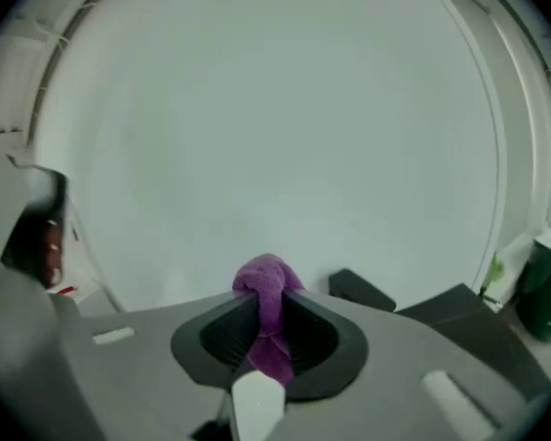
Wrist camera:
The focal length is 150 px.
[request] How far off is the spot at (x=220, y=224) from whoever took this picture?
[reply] 0.250 metres
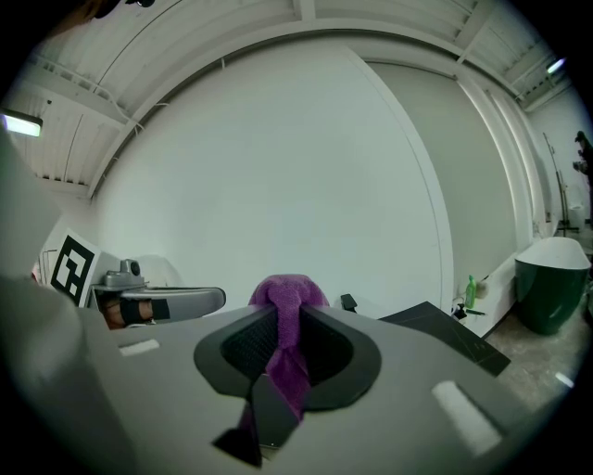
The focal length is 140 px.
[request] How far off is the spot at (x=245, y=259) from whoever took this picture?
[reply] 0.650 metres
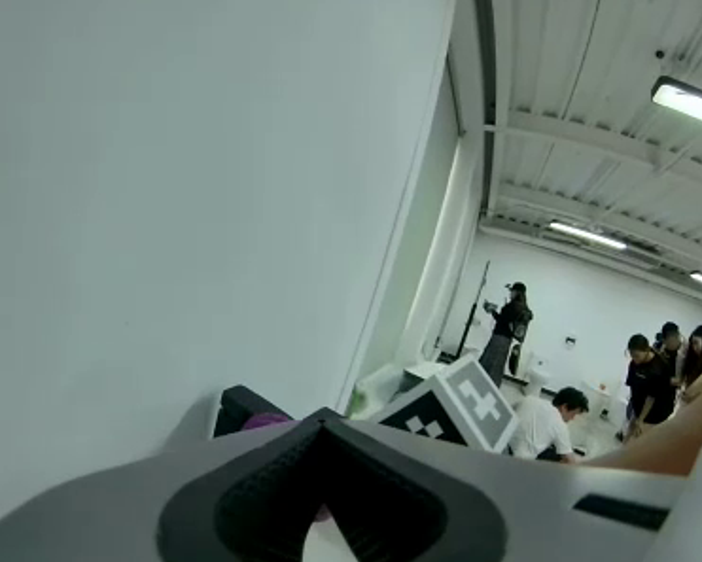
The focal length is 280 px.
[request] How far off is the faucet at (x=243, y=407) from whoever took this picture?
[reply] 0.319 metres
